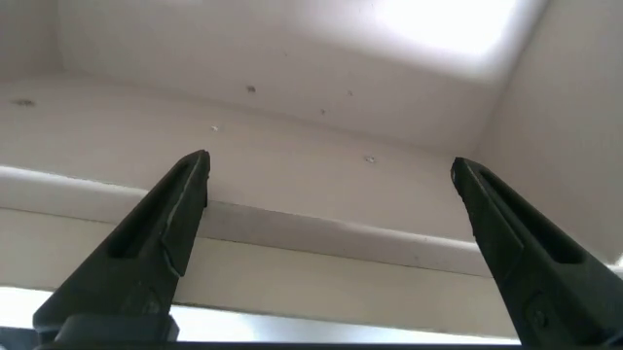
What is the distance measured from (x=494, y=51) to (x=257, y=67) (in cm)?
18.0

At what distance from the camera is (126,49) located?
0.733 feet

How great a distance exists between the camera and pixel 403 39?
0.23 meters

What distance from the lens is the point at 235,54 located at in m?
0.23

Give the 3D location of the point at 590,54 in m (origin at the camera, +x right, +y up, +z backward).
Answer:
(0.164, 0.070, -0.185)

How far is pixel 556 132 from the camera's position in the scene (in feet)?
0.66

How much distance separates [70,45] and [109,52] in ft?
0.08

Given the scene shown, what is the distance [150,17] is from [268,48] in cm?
8.1

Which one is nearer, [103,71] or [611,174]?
[611,174]

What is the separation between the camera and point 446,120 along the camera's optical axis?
0.26 m

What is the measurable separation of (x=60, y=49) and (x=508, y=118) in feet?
1.07

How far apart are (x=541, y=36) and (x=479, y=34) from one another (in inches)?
1.55

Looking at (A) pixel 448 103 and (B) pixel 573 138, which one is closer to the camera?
(B) pixel 573 138

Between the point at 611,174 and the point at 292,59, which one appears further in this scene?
the point at 292,59

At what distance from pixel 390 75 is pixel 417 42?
30mm

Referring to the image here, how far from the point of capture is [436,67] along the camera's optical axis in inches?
9.65

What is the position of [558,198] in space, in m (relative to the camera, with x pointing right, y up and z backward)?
(0.150, -0.015, -0.191)

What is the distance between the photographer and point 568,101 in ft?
0.64

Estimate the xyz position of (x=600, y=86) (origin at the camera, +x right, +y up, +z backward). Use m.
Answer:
(0.162, 0.049, -0.177)

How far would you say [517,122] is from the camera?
23.2cm

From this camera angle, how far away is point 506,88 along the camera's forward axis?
0.810 feet
